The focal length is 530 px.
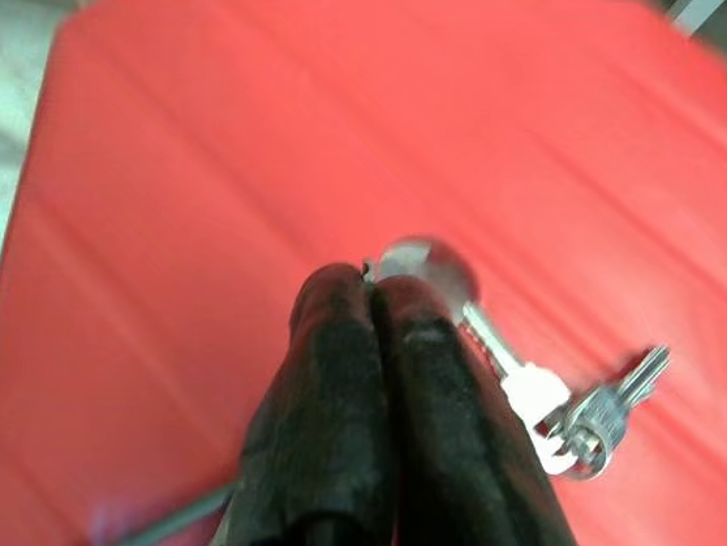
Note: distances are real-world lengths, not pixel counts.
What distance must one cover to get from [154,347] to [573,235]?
0.14 meters

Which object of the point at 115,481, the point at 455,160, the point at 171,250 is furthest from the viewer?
the point at 455,160

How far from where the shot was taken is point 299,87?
0.604 feet

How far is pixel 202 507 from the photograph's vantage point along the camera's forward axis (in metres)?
0.13

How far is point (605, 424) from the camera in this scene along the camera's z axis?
14.6cm

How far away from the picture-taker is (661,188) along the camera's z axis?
0.19m

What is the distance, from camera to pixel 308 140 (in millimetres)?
177

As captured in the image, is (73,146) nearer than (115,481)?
No

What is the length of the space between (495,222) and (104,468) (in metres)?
0.14

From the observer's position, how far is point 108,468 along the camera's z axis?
0.14 m

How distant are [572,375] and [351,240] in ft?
0.26

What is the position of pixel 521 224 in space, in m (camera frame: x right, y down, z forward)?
(0.053, -0.016, 0.175)

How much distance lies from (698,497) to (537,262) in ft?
0.26

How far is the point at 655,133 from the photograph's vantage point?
0.19 meters

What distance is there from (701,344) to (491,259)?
2.79 inches

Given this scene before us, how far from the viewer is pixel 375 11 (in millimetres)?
198

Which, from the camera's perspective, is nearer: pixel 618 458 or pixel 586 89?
pixel 618 458

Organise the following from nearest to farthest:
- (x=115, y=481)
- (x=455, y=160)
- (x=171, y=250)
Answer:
(x=115, y=481), (x=171, y=250), (x=455, y=160)

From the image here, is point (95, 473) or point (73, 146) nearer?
point (95, 473)

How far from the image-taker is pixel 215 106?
178mm

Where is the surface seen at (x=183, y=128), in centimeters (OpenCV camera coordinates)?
(-6.2, -4.9, 17.4)

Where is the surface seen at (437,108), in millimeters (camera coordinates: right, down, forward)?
(26, -59, 187)

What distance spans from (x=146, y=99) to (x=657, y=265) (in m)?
0.18
